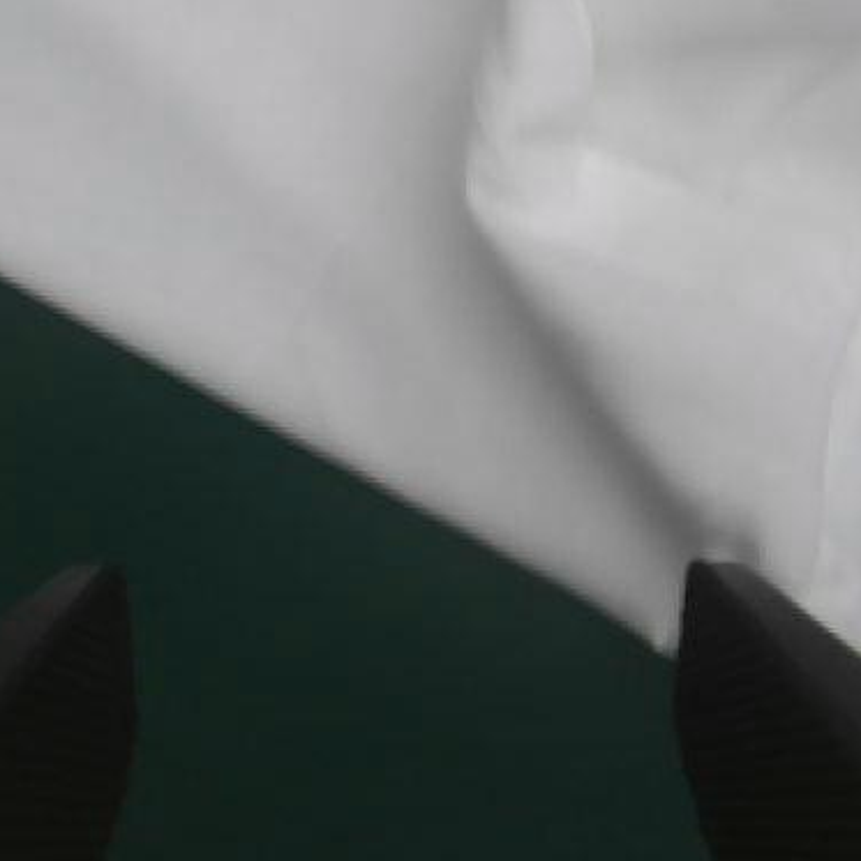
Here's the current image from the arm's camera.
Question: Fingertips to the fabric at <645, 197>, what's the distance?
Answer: Roughly 0.127 m

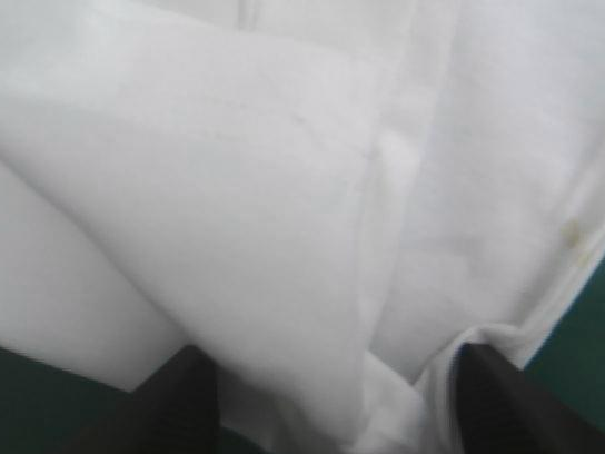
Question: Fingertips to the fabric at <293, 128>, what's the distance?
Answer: Roughly 0.057 m

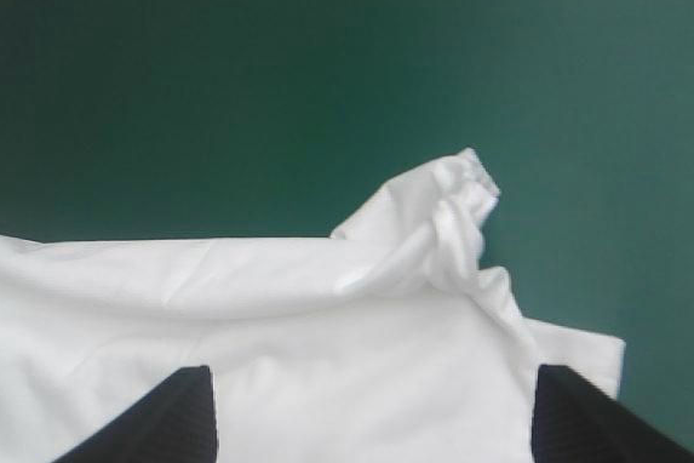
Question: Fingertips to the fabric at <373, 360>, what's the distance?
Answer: Roughly 0.126 m

